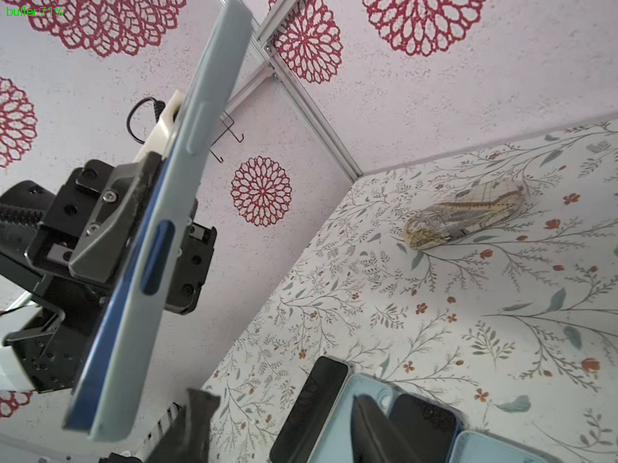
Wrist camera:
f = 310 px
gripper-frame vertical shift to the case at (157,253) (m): up by 0.04
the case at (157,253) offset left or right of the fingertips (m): left by 0.04
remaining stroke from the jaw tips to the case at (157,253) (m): 0.02
